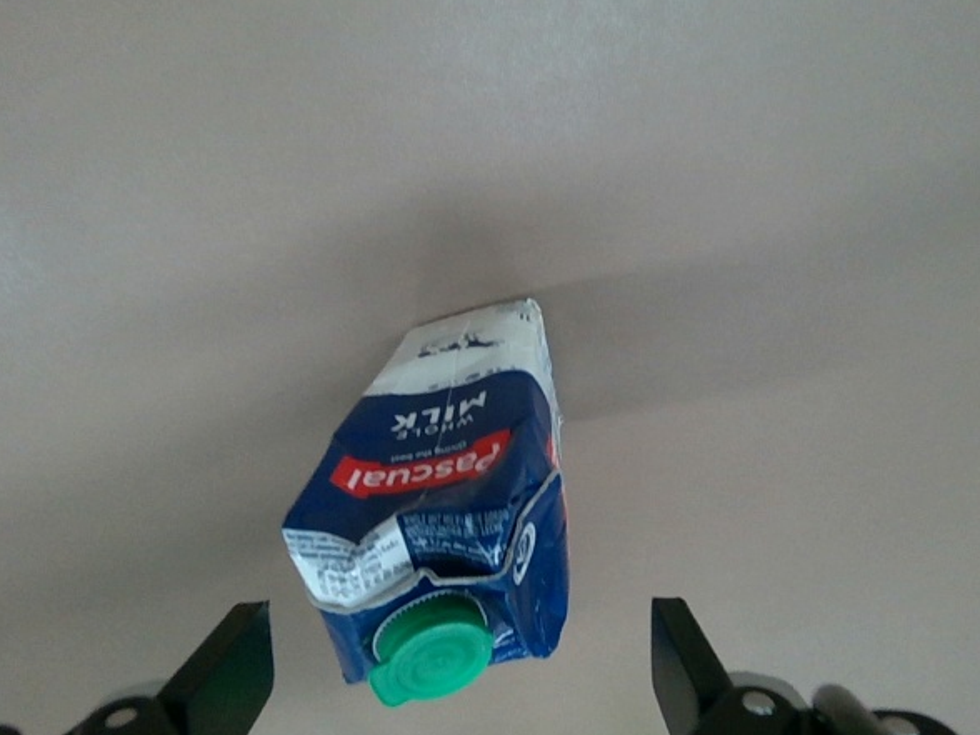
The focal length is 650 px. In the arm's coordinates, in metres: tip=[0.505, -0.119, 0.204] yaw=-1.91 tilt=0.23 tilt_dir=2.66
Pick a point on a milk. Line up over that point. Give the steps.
Milk: pixel (442, 499)
Going straight down, the gripper lands at: (464, 585)
Offset right in the image ≈ -0.006 m
Offset up in the image ≈ 0.023 m
Image right, in the arm's axes = (cos(yaw), sin(yaw)) = (cos(-1.91), sin(-1.91)) = (-0.333, -0.943)
Image up, in the arm's axes = (-sin(yaw), cos(yaw)) = (0.943, -0.333)
Move = offset right · image right + offset up · image up = -0.006 · (-0.333, -0.943) + 0.023 · (0.943, -0.333) = (0.024, -0.002) m
Target = tip + move = (0.505, -0.119) + (0.024, -0.002) = (0.529, -0.121) m
Distance to move = √(0.024² + (-0.002)²) = 0.024 m
Already lined up (within 0.02 m)? 0.024 ≥ 0.02, so no
